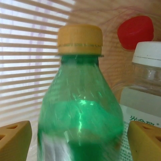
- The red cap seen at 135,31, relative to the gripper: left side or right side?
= right
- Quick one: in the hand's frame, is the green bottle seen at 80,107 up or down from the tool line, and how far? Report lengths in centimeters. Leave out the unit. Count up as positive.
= 2.4
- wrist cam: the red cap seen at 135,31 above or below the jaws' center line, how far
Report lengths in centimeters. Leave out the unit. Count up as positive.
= 5.7
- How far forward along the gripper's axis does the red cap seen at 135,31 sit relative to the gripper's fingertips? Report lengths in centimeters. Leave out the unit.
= 6.1
